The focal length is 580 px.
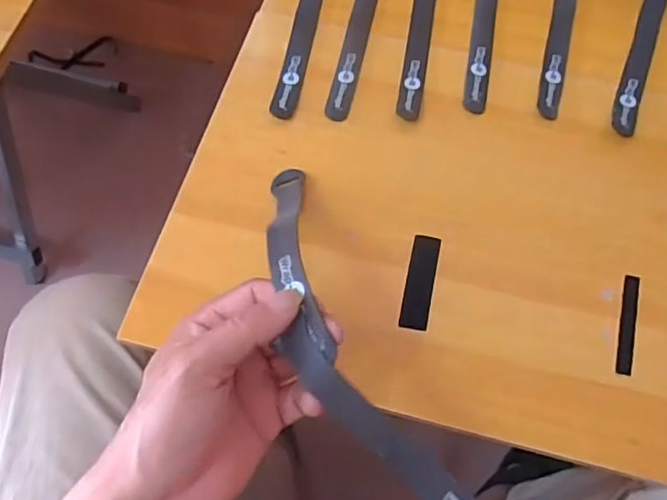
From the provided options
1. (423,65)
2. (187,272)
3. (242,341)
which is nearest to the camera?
(242,341)

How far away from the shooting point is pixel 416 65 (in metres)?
0.473

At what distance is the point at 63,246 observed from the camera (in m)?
1.043

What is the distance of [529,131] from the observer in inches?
17.67

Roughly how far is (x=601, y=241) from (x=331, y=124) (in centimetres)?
22.1

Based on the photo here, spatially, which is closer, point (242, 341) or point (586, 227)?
point (242, 341)

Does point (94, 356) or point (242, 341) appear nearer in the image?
point (242, 341)

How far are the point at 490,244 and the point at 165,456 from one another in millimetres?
261

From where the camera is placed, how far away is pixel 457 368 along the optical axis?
388 mm

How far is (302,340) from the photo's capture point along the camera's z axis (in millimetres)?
302

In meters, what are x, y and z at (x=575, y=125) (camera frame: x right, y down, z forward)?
(0.194, -0.100, 0.448)

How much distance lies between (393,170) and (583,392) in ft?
0.670

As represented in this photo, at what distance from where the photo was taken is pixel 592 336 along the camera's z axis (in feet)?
1.272

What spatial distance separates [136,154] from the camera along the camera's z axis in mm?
1090

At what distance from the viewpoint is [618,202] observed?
422 mm

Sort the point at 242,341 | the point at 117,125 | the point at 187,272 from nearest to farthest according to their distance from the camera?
the point at 242,341, the point at 187,272, the point at 117,125

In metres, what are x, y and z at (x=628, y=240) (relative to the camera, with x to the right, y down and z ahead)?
(0.215, -0.007, 0.409)

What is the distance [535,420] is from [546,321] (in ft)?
0.222

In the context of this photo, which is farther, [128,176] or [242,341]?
[128,176]

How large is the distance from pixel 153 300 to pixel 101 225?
30.10 inches

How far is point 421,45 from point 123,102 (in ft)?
2.413

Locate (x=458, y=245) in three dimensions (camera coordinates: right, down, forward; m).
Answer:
(0.092, -0.004, 0.417)

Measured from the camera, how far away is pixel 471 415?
376 mm
